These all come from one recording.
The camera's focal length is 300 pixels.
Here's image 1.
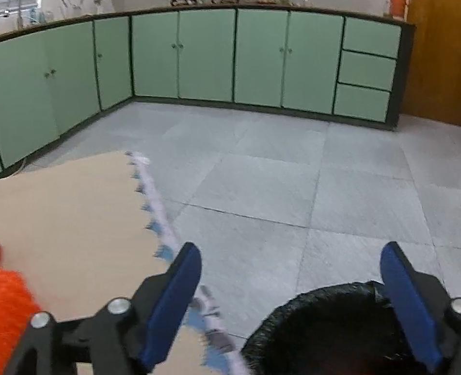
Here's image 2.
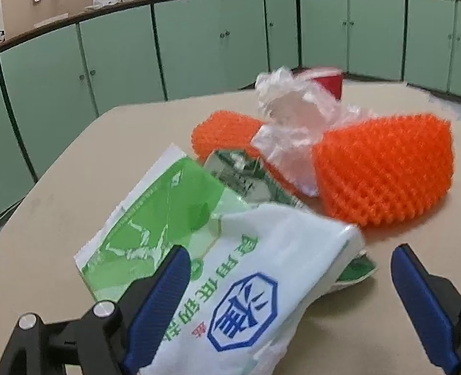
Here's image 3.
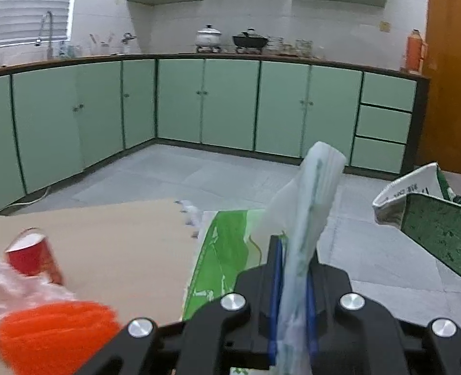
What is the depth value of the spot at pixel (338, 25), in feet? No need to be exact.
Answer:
7
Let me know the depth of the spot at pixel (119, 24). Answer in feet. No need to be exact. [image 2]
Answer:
4
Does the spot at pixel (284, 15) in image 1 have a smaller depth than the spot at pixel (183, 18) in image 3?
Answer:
yes
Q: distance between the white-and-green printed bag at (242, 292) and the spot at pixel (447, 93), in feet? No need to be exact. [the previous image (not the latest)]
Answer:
7
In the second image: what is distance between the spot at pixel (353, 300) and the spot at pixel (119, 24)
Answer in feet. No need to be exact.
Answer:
5
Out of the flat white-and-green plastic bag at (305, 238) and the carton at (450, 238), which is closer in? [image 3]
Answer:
flat white-and-green plastic bag
